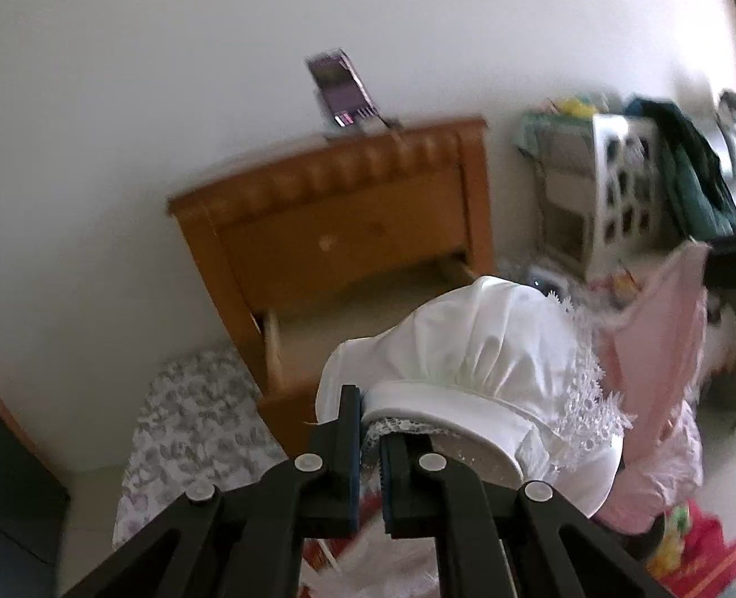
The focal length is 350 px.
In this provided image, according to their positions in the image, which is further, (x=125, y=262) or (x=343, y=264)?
(x=125, y=262)

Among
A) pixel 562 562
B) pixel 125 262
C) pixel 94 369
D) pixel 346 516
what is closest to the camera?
pixel 562 562

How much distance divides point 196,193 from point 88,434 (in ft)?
4.14

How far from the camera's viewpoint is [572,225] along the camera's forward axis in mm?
941

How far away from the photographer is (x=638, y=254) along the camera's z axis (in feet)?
2.72

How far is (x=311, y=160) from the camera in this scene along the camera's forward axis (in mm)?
416

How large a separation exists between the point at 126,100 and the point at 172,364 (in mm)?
753

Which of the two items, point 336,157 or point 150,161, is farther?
point 150,161

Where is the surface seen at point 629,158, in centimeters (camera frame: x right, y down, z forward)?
(71.9, -39.1, 68.3)

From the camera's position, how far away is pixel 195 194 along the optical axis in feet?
1.29

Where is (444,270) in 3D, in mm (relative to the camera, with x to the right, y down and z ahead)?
(151, -55, 665)

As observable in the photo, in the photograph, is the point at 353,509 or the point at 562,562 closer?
the point at 562,562

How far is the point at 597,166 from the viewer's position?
2.207ft

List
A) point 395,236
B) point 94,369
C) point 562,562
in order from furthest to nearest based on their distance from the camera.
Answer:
1. point 94,369
2. point 395,236
3. point 562,562

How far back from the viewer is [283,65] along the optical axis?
25.48 inches

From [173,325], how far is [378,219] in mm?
712

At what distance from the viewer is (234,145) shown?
709 millimetres

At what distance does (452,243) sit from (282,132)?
486 mm

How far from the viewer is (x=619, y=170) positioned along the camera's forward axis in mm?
708

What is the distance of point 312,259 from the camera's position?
508 mm

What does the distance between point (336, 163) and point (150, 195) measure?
0.56 metres

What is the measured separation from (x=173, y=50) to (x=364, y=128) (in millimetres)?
539

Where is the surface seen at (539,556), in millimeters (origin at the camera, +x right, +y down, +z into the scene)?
(33, 49, 46)
